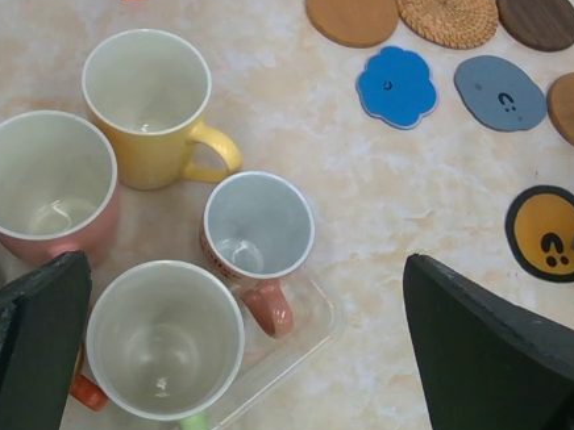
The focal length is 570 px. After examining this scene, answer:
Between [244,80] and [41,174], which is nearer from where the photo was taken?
[41,174]

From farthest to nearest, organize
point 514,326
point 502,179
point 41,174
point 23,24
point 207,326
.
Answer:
1. point 502,179
2. point 23,24
3. point 41,174
4. point 207,326
5. point 514,326

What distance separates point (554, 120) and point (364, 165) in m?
0.198

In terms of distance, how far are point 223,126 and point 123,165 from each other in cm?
11.0

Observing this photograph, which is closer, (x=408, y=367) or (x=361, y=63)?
(x=408, y=367)

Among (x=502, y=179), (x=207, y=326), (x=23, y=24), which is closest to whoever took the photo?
(x=207, y=326)

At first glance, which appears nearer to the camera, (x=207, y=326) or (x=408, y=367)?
(x=207, y=326)

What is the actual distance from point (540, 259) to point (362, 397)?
193 millimetres

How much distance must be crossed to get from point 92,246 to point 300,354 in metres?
0.165

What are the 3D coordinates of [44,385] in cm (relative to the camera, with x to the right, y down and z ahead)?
(-5.0, 3.5, 11.4)

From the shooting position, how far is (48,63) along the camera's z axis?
45.2 cm

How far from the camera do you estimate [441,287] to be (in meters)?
0.123

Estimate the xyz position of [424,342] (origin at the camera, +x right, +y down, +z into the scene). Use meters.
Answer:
(0.031, 0.029, 0.135)

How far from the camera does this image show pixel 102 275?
0.396 meters

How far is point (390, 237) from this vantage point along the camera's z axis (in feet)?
1.505

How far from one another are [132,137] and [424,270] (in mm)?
244

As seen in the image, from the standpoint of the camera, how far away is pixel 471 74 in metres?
0.542

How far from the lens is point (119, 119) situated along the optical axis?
1.420ft

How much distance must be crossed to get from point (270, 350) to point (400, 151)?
0.674ft

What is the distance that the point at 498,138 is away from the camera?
522 millimetres

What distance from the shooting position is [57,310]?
121 millimetres

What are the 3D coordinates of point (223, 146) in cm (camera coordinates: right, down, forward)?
(-4.0, -4.2, 34.9)

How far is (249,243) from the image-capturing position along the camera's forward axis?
42.5 centimetres
